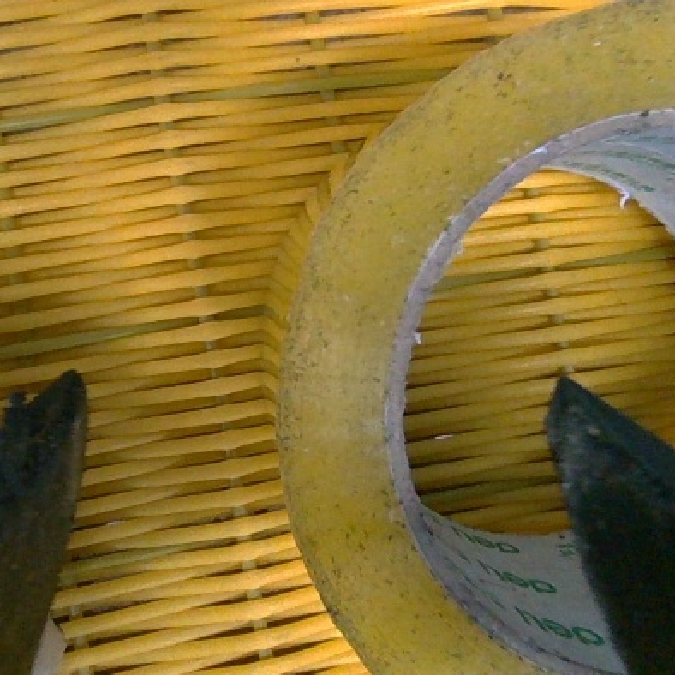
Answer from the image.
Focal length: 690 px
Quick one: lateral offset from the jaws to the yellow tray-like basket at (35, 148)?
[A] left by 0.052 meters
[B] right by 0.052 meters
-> A
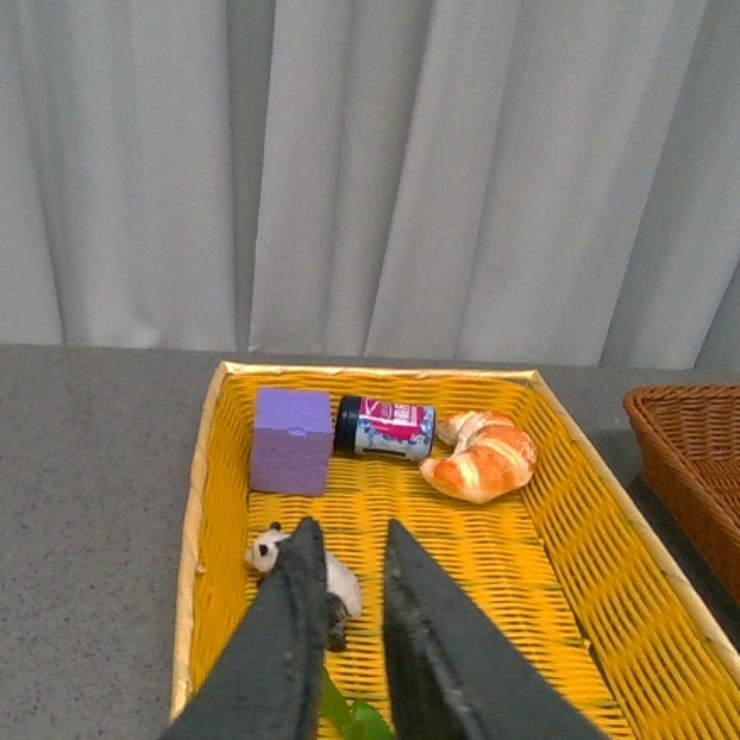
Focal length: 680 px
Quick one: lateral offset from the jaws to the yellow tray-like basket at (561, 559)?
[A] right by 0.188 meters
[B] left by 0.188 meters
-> A
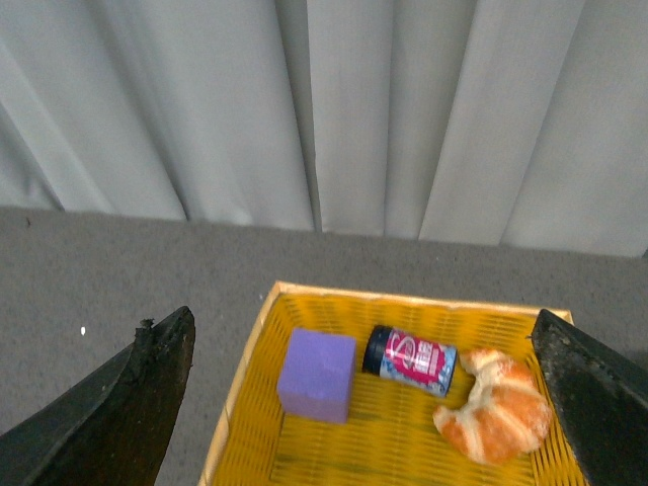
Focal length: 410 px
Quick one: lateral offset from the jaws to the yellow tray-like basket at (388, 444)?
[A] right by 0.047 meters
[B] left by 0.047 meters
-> A
